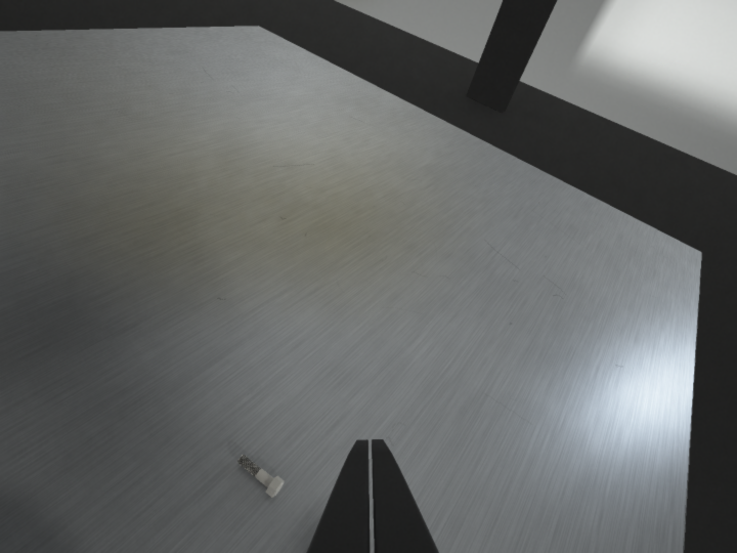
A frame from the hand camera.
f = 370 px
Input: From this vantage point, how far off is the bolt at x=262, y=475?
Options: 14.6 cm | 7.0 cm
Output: 14.6 cm
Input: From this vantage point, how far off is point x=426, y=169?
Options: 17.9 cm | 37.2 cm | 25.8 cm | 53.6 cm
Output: 37.2 cm
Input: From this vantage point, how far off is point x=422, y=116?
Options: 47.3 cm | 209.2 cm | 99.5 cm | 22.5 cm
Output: 47.3 cm
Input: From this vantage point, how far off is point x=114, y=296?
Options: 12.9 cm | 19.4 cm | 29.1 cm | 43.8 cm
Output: 19.4 cm
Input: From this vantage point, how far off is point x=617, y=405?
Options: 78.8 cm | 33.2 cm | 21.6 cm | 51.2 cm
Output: 21.6 cm
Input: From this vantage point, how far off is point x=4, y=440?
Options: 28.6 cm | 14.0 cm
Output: 14.0 cm
